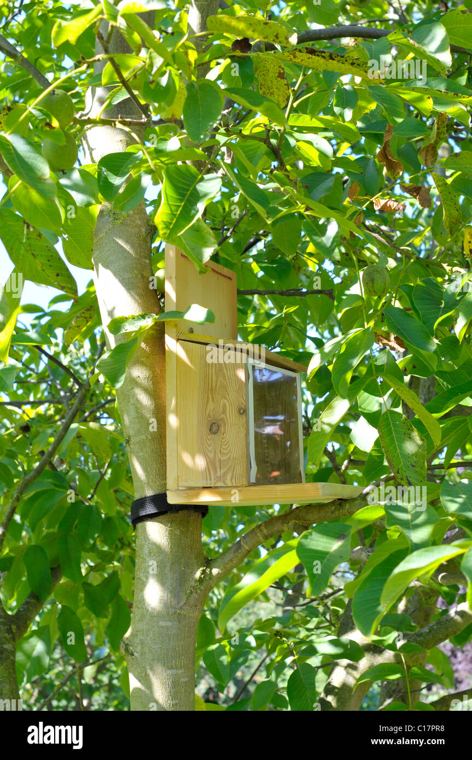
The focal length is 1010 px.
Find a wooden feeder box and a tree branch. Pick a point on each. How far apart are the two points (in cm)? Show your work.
Wooden feeder box: pixel (229, 403), depth ≈ 135.3 cm
Tree branch: pixel (353, 33), depth ≈ 136.7 cm
Gap across the image ≈ 52.9 cm
Depth gap = 136.7 - 135.3 = 1.4 cm
Straight-line distance = sqrt(gap across the image^2 + depth gap^2) = sqrt(52.9^2 + 1.4^2) = 52.9 cm
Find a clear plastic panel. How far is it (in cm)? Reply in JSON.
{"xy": [274, 427], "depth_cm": 141.3}
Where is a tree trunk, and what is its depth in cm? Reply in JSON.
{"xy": [147, 447], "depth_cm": 130.3}
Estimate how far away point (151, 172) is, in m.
1.08
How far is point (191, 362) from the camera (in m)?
1.30
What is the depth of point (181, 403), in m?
1.28
